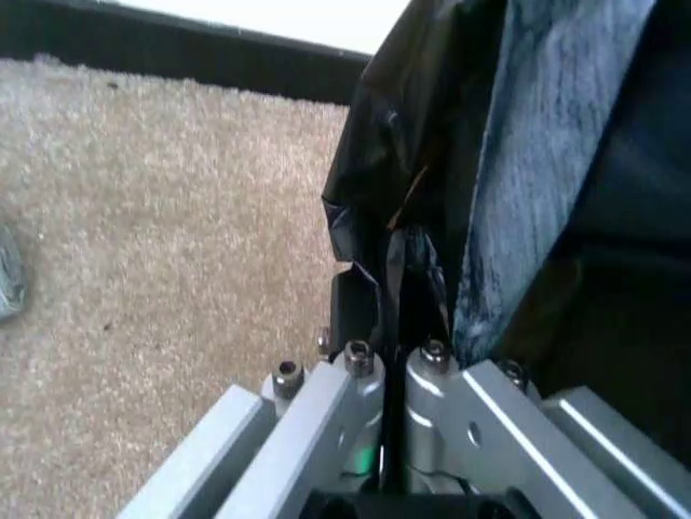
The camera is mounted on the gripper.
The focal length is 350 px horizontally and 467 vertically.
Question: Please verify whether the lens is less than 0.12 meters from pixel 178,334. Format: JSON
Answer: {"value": false}

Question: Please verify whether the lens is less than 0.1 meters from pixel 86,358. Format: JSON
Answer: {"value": false}

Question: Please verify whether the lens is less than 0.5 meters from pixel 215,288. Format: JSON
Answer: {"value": true}

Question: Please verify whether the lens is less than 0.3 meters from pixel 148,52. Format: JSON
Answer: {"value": false}

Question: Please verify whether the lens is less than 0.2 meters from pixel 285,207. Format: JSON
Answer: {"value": false}

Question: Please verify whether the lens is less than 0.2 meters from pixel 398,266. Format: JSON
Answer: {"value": true}

